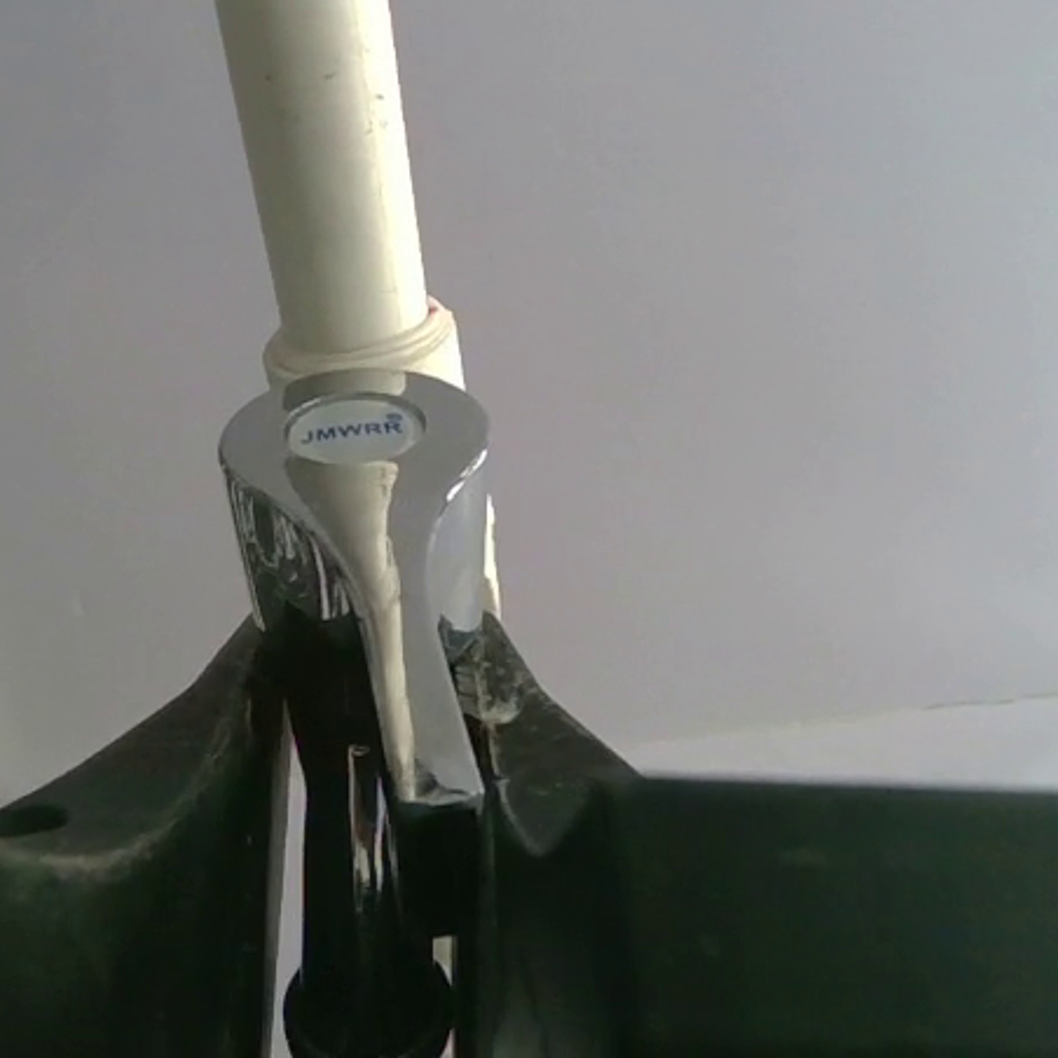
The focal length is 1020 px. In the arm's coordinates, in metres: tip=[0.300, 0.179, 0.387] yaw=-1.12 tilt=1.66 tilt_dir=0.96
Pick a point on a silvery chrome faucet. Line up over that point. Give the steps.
Silvery chrome faucet: at (359, 548)
Going straight down, the gripper lands: left of the picture
Error right in the picture ≈ -0.024 m, ignoring height (the point only appears right of the landing spot because of the viewpoint)
Error up in the picture ≈ -0.028 m
Picture right, in the arm's axes = (cos(yaw), sin(yaw)) = (cos(-1.12), sin(-1.12)) = (0.436, -0.900)
Picture up, in the arm's axes = (-sin(yaw), cos(yaw)) = (0.900, 0.436)
Move = error right × picture right + error up × picture up = -0.024 × (0.436, -0.900) + (-0.028) × (0.900, 0.436) = (-0.036, 0.009) m
Goal = tip + move = (0.300, 0.179) + (-0.036, 0.009) = (0.264, 0.188) m
Length of the move = √((-0.036)² + 0.009²) = 0.037 m
Lined up before the move (within 0.02 m)? 0.037 ≥ 0.02, so no
